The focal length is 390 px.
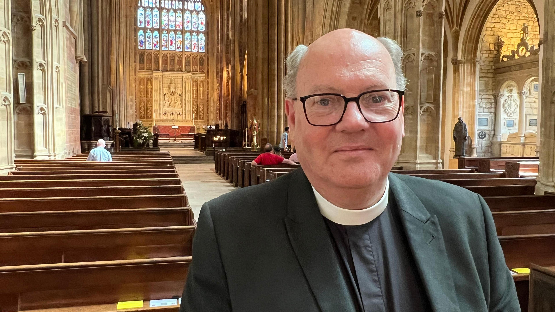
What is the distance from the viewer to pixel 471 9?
1605cm

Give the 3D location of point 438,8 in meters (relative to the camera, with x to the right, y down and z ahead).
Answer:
(3.19, -2.92, 7.81)

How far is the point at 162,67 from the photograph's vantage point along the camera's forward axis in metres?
32.1

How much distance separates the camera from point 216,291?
942 millimetres

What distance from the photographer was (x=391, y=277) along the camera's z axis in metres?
0.94

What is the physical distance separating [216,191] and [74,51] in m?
6.46

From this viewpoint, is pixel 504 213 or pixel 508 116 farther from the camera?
pixel 508 116

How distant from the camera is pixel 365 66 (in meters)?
0.93

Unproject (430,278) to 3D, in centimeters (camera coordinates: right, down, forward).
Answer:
(36, 29, 93)

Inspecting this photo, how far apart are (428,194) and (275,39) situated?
1662cm

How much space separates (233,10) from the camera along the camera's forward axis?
2539 centimetres

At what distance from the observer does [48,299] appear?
213 cm

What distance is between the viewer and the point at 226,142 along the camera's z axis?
19.6m

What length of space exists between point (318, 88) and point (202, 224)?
1.46 ft

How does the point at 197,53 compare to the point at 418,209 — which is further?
the point at 197,53

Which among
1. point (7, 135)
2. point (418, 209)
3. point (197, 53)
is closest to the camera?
point (418, 209)

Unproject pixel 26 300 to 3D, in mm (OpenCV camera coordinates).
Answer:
(-1332, 768, 2096)

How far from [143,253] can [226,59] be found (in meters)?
26.8

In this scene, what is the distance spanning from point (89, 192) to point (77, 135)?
28.2 ft

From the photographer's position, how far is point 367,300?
0.91 metres

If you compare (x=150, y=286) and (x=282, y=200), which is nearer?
(x=282, y=200)

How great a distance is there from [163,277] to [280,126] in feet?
48.3

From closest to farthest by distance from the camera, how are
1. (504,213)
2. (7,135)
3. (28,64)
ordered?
(504,213) → (7,135) → (28,64)
